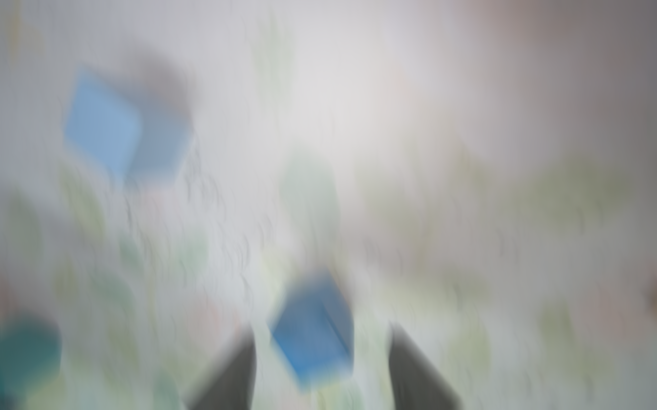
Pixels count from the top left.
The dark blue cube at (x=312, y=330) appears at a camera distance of 4.1 inches.
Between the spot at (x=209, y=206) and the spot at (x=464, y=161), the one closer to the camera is the spot at (x=464, y=161).
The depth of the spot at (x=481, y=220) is 4.3 inches.
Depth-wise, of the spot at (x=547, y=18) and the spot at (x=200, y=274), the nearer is the spot at (x=547, y=18).
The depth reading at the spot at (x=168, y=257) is 5.5 inches.
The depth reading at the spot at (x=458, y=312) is 4.8 inches.
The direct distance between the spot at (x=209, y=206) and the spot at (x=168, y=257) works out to 1.7 inches.
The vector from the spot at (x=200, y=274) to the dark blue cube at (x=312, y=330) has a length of 3.1 inches.
